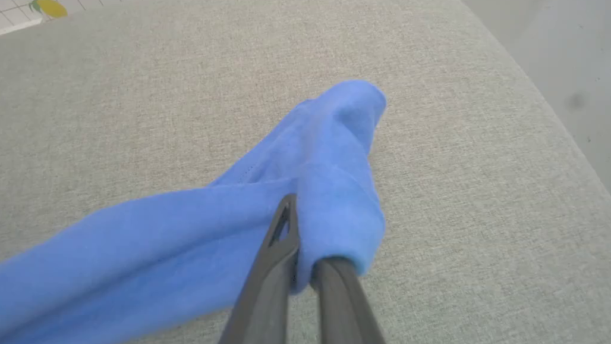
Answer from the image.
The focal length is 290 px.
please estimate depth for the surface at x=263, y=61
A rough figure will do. Approximately 24 cm
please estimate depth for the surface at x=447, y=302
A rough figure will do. Approximately 15 cm
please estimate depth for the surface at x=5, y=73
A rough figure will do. Approximately 25 cm
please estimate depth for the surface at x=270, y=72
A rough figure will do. Approximately 23 cm
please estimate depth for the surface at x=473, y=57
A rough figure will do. Approximately 25 cm
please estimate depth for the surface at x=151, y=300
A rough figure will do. Approximately 13 cm
